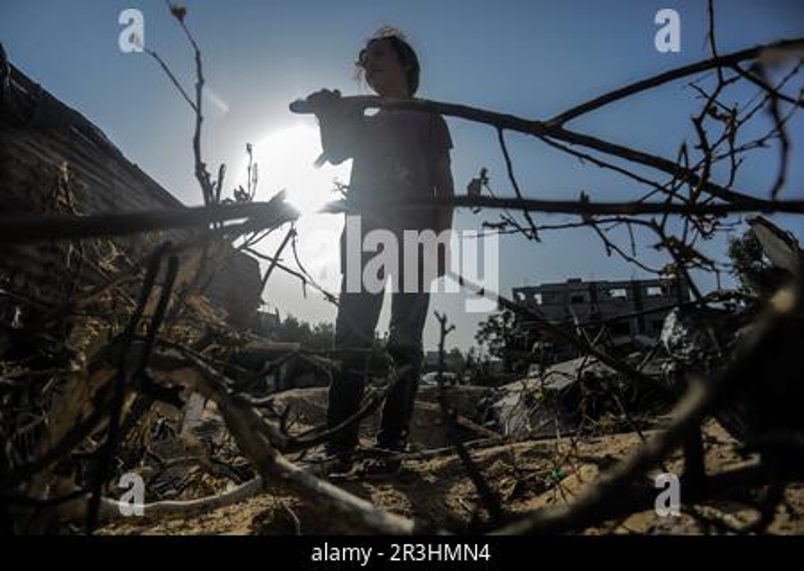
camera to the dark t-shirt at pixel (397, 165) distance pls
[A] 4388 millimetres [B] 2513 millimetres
B
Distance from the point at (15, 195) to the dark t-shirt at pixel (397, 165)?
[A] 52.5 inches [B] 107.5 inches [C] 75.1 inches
A
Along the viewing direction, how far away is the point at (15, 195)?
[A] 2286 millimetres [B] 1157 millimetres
A
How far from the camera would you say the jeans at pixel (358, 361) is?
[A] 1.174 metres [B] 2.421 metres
B
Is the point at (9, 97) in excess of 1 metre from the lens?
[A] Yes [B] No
A
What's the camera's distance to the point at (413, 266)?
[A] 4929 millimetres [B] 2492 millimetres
B
